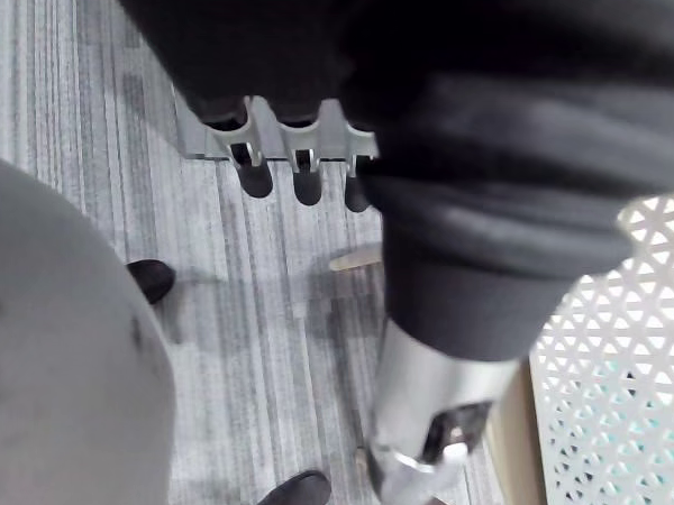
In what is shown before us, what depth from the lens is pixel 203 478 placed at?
1.704 ft

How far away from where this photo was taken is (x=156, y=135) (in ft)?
1.879

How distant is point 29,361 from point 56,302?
0.024 metres

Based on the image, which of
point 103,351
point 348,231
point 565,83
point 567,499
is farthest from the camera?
point 348,231

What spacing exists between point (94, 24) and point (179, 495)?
75.1 cm

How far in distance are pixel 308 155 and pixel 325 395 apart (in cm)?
52.8

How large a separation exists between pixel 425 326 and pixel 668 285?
0.173 m

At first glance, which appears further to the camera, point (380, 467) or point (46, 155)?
point (46, 155)

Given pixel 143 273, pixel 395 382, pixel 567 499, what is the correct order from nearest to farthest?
pixel 395 382
pixel 567 499
pixel 143 273

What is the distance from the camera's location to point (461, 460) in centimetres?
7.7

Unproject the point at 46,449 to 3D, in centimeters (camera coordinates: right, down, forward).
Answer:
(-9.1, 6.2, 10.8)

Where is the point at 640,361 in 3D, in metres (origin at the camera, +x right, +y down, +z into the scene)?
(0.161, 0.058, 0.173)

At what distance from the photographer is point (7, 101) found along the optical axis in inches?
20.22

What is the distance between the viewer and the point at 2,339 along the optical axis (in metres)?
0.106

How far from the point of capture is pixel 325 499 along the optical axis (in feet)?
1.794

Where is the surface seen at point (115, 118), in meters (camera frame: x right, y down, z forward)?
(-0.351, -0.213, 0.557)

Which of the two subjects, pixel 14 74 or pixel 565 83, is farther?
pixel 14 74

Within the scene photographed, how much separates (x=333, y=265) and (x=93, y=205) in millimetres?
386

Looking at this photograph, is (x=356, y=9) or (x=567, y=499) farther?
(x=567, y=499)

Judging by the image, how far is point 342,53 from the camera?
2.52 inches

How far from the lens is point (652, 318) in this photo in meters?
0.167

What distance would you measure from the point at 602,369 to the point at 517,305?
0.620 ft

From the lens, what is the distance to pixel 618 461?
7.19 inches
